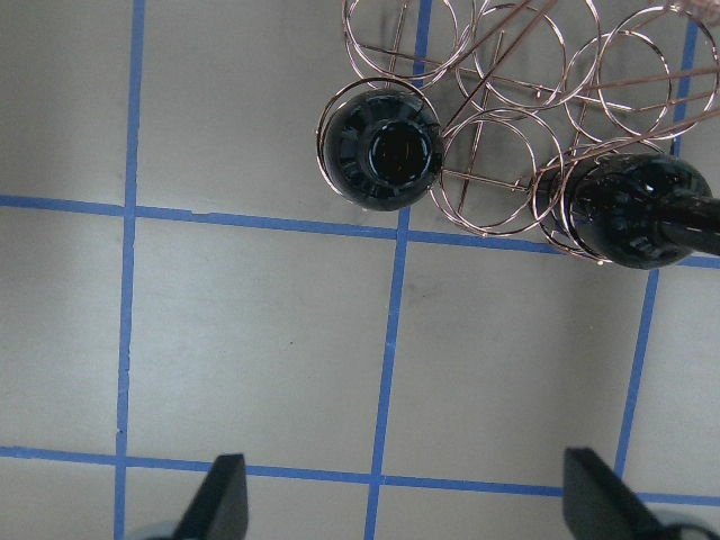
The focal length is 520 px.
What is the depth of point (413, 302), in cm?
47.7
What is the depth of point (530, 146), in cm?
45.8
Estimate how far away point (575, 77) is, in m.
0.452
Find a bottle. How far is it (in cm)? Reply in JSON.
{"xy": [384, 143], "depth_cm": 20.6}
